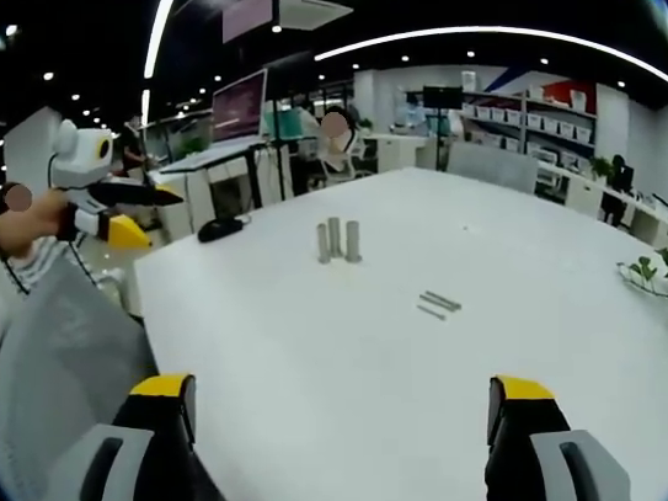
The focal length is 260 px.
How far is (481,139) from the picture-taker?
424.3 centimetres

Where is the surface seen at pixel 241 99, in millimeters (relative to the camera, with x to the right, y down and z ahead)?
(-308, -513, 732)

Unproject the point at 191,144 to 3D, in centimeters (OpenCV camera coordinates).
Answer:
(-168.4, -127.9, 258.3)

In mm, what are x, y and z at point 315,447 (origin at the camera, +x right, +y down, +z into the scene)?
(-15, 153, 161)

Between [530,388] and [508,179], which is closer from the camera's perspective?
[530,388]

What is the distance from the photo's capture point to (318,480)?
0.134 meters

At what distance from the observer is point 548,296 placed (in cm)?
29.4

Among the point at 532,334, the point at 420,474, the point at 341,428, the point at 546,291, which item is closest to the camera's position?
the point at 420,474

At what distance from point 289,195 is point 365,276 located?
214.4 centimetres

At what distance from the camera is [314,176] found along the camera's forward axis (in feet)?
8.307

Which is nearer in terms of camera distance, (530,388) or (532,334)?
(530,388)

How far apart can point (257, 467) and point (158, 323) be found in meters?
0.249

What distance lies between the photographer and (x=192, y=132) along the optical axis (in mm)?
4339

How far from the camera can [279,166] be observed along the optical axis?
2.030 m

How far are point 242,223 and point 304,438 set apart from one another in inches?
19.56

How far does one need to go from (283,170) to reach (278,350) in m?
2.195

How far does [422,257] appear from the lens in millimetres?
415

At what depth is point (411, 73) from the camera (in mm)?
4736

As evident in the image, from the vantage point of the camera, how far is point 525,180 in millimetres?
839

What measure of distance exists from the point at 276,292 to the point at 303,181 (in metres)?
2.332

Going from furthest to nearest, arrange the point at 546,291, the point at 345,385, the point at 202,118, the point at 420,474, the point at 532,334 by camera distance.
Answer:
the point at 202,118 > the point at 546,291 > the point at 532,334 > the point at 345,385 > the point at 420,474

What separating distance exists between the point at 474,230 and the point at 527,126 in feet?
16.020

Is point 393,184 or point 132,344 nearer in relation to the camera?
point 132,344
